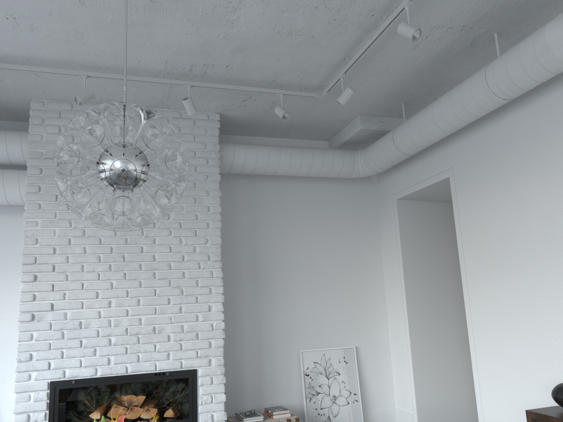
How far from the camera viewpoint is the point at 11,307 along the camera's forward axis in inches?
173

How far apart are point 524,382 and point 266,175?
295 centimetres

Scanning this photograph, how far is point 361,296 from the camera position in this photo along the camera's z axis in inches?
215

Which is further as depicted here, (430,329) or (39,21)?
(430,329)

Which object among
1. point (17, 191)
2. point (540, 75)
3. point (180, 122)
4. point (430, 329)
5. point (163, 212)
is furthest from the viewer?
point (430, 329)

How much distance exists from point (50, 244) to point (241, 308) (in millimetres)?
1939

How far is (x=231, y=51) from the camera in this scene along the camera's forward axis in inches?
144

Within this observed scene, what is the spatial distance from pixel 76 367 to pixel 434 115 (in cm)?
357

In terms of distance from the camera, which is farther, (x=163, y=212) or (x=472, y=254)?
(x=472, y=254)

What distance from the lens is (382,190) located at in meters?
5.66

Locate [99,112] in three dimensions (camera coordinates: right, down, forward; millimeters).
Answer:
(-746, -405, 2001)

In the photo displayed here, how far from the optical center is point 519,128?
3711 mm

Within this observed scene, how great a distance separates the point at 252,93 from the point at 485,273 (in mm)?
2525

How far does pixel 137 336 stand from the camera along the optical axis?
163 inches

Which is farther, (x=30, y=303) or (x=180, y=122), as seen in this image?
(x=180, y=122)

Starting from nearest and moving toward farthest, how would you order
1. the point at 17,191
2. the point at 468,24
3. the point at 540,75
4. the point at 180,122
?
1. the point at 540,75
2. the point at 468,24
3. the point at 17,191
4. the point at 180,122

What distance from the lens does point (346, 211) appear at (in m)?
5.62

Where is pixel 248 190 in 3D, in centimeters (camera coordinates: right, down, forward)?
(-36, -22, 532)

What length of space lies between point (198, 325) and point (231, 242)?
1102 mm

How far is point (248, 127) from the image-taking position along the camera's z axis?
5.17 m

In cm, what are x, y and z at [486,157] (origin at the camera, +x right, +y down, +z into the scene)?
(170, -44, 405)

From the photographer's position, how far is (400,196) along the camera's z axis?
531 cm

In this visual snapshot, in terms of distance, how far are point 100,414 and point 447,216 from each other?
4.04 m
